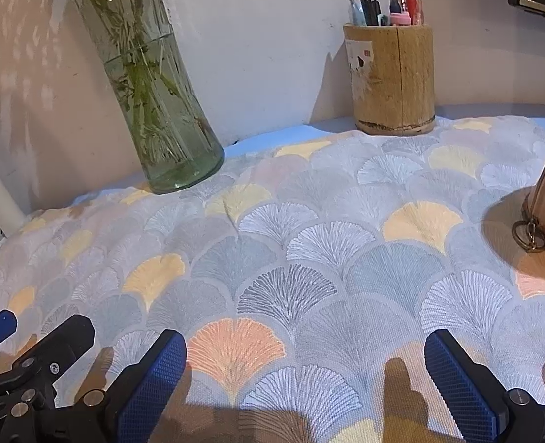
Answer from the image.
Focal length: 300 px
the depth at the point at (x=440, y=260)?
Its depth is about 15.8 centimeters.
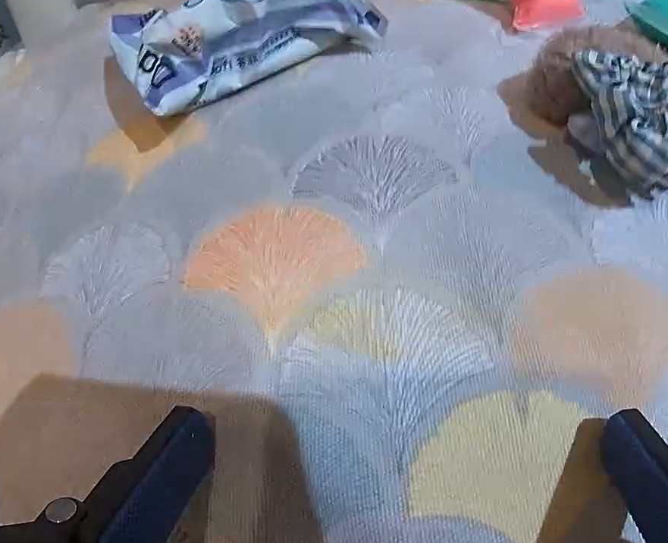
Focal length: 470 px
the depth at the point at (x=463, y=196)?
Its depth is about 14.9 centimeters.
